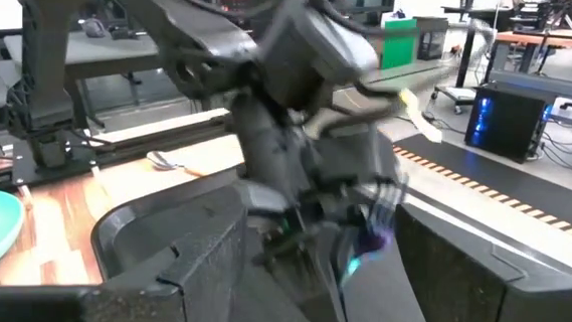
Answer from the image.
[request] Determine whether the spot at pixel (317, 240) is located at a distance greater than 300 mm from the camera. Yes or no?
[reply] no
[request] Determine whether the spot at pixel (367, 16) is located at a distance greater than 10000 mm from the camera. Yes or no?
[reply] no
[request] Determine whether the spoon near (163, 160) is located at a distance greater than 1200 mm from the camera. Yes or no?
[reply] no
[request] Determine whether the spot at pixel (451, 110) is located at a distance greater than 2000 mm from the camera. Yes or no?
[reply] yes
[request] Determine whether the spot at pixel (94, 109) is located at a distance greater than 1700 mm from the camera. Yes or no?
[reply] yes
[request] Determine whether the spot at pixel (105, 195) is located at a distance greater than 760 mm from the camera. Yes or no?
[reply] no
